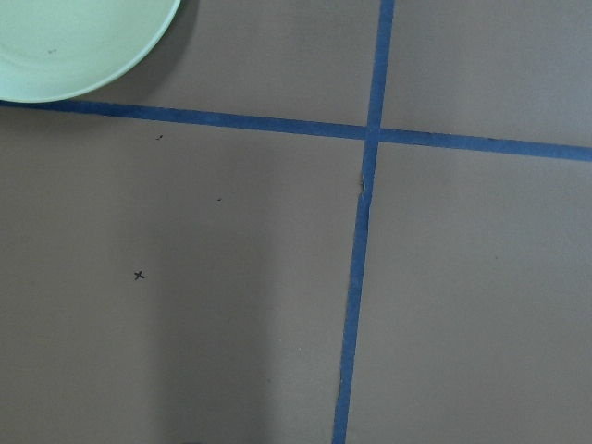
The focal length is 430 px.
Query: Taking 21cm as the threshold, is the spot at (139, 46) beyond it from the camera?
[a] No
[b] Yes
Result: b
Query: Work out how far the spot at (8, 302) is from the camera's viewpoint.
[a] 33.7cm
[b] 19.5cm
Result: a
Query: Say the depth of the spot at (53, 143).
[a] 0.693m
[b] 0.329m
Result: b
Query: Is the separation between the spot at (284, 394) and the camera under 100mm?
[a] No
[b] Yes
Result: a
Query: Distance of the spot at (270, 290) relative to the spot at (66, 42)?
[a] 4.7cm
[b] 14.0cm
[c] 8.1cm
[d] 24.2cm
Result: d
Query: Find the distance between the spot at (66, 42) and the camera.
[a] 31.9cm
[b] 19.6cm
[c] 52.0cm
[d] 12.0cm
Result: a
